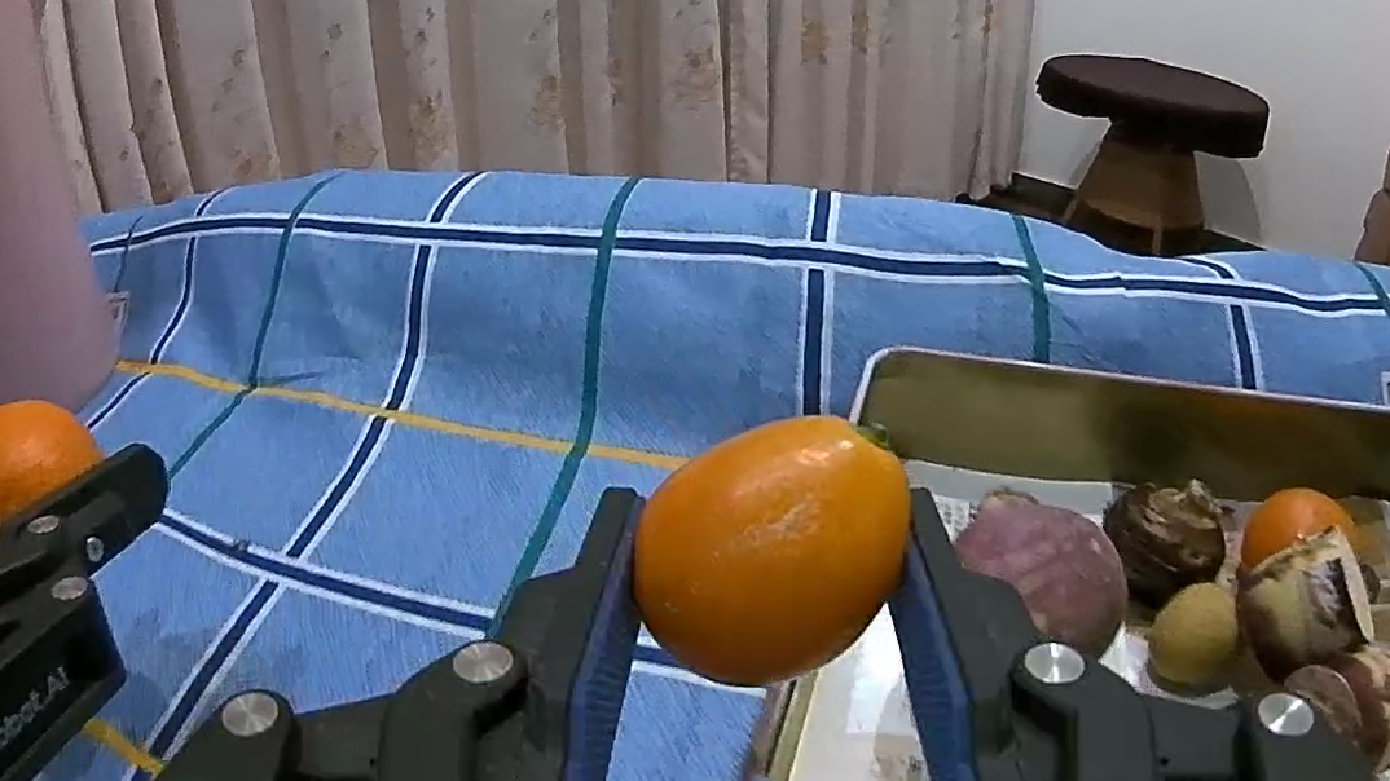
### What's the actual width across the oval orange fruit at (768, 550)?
Just about 38 mm.

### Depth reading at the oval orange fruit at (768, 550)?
Close to 91 mm.

